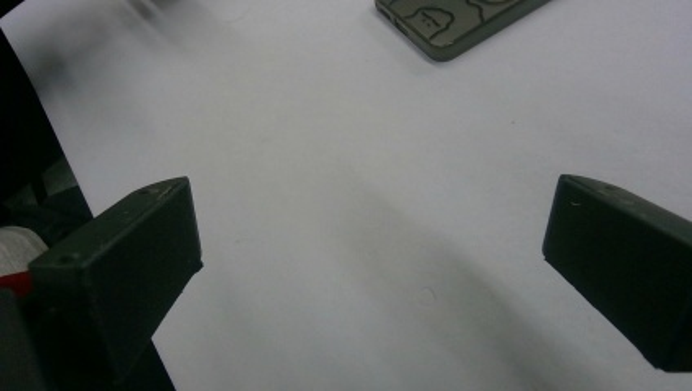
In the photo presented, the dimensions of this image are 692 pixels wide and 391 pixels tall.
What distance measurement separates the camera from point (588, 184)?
0.08m

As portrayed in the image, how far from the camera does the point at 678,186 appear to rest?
13.1 centimetres

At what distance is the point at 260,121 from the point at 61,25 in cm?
32.3

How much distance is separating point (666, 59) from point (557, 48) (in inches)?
1.72

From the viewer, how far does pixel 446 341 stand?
128 millimetres

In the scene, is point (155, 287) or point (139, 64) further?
point (139, 64)

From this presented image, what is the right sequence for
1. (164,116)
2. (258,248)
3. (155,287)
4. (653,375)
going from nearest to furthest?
1. (155,287)
2. (653,375)
3. (258,248)
4. (164,116)

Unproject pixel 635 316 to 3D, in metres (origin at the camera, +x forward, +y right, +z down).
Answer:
(0.066, 0.055, 0.023)

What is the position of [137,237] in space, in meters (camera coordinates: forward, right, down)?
(0.065, -0.038, 0.008)

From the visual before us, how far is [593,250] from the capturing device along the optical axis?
0.07 meters

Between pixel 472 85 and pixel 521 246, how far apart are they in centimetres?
8.8

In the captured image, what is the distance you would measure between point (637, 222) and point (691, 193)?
0.10 metres

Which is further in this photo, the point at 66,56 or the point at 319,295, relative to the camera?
the point at 66,56

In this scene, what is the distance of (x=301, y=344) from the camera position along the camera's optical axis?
142mm

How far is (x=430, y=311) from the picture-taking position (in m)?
0.13

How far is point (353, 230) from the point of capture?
16.1 centimetres

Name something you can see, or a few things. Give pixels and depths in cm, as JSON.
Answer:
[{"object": "phone case", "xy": [452, 20], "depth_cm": 19.2}]

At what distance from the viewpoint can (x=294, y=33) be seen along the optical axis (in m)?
0.25
